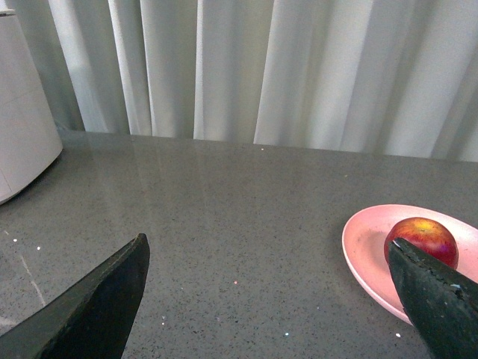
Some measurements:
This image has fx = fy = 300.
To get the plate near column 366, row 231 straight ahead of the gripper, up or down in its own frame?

Move the gripper down.

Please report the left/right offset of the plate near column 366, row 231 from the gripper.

It comes to 7.5 in right.

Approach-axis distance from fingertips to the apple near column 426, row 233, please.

About 8.0 in, forward only.

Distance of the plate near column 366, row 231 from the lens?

Roughly 18.1 in.

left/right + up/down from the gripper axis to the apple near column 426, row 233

Move the gripper 8.6 in right and 6.4 in down.

